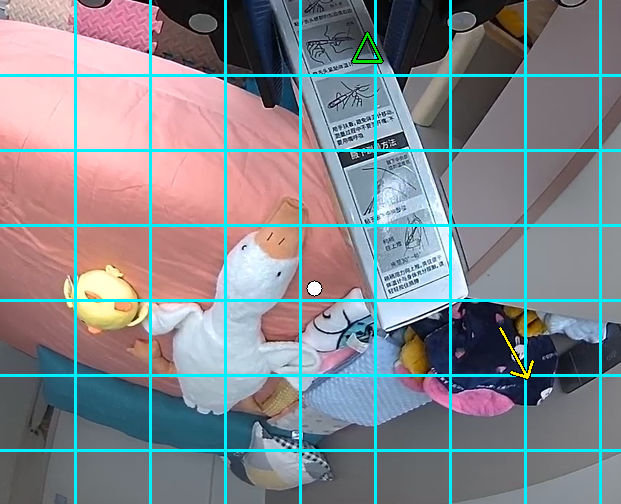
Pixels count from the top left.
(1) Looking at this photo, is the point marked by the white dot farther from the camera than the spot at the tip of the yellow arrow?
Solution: yes
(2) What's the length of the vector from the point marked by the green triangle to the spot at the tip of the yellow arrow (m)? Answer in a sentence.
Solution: It comes to 0.723 m.
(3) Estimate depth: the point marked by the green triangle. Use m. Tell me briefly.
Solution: Roughly 0.089 m.
